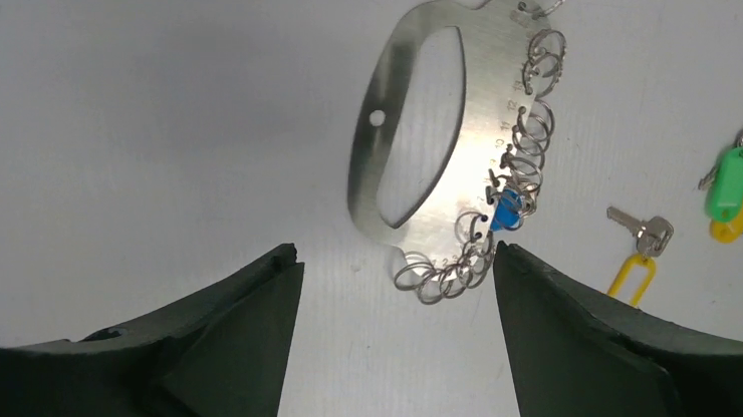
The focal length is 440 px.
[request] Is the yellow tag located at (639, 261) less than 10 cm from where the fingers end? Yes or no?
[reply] No.
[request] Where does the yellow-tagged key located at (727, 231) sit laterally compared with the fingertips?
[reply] 21.2 cm to the right.
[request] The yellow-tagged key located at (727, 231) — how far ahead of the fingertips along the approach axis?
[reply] Approx. 8.6 cm.
